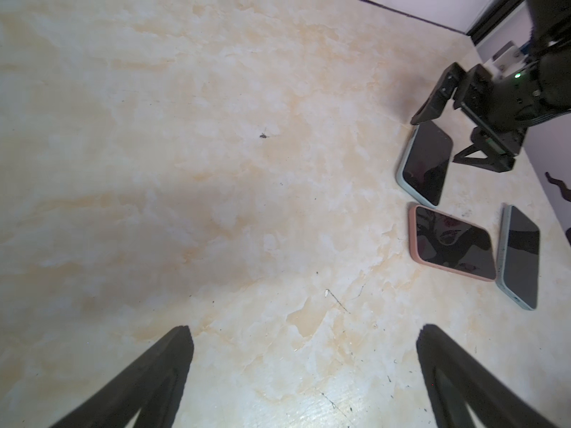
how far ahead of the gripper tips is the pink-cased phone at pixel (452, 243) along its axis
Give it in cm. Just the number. 20.9
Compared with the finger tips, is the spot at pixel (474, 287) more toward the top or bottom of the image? top
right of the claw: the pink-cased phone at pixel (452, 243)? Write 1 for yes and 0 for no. 1
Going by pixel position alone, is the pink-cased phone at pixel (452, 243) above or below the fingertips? above
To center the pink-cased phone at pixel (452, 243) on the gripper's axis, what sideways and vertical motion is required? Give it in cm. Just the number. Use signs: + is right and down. (20.9, 10.6)
